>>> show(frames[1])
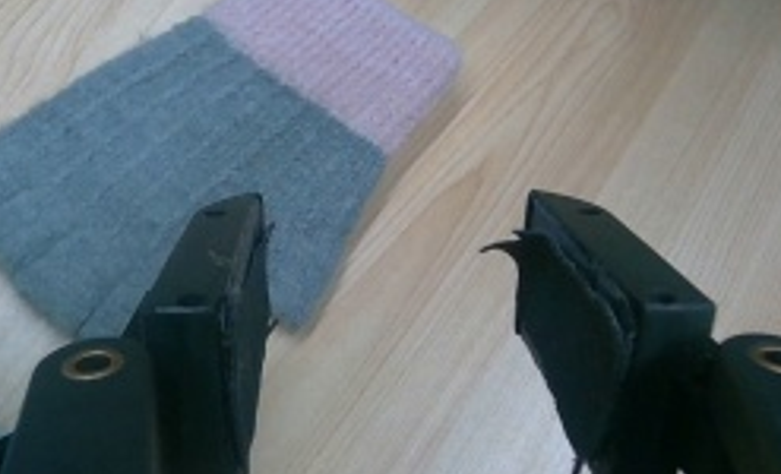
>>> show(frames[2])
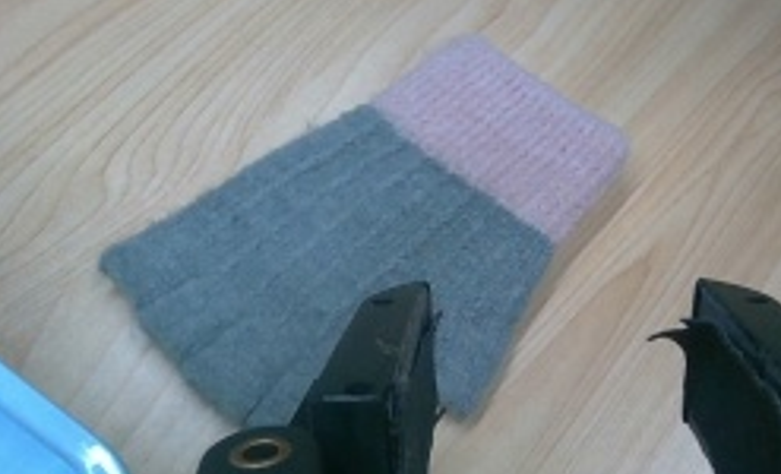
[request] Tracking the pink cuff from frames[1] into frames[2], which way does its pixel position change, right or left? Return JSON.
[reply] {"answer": "right"}
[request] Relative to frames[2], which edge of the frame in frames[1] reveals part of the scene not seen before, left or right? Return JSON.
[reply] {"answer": "right"}
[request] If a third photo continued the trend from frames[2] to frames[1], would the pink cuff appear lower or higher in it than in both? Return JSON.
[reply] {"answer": "higher"}
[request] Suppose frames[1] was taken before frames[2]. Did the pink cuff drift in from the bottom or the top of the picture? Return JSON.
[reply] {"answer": "the top"}
